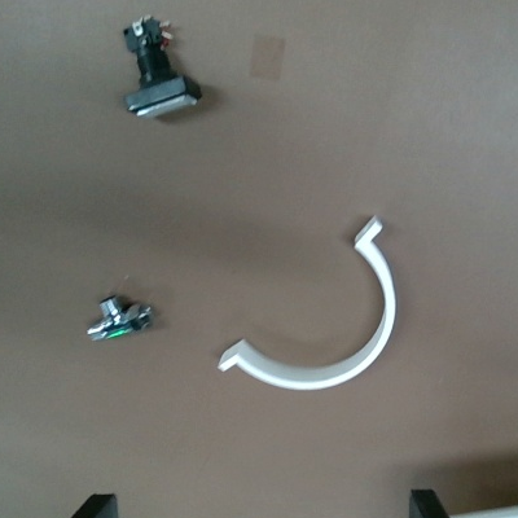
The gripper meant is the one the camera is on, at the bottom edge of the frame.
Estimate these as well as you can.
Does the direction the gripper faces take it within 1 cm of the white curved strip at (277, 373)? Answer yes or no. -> No.
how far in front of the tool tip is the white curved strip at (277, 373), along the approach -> Approximately 31.0 cm.
